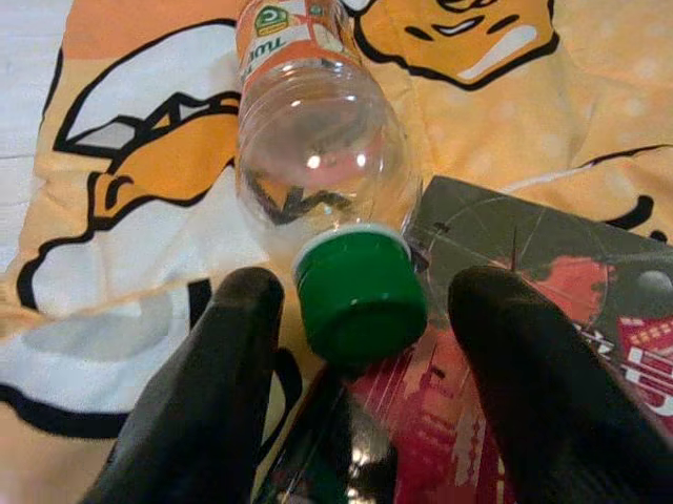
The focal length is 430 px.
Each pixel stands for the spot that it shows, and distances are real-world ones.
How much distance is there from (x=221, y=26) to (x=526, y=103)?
0.587 feet

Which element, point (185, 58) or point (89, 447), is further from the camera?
point (185, 58)

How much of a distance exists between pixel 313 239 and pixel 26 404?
0.08 m

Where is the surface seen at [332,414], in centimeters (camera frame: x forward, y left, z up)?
(11.1, 0.1, -4.4)

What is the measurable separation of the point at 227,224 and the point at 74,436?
0.253 ft

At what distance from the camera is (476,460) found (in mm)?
102

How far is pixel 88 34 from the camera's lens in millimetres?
265

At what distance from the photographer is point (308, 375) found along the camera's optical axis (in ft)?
0.38

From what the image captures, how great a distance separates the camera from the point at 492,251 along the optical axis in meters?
0.14

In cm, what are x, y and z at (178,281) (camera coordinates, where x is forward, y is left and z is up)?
(12.9, 4.8, -1.1)

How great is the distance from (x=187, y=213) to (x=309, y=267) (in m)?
0.08

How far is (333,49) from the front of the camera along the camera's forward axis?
16.1 cm

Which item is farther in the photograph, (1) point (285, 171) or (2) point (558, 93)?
(2) point (558, 93)

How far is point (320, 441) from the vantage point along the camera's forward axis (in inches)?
4.26

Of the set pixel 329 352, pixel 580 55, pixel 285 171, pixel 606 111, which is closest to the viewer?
pixel 329 352

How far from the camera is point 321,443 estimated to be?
108mm

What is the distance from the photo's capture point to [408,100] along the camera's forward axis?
0.660ft

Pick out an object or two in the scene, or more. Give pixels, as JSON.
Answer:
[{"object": "empty plastic bottle", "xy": [314, 135]}]
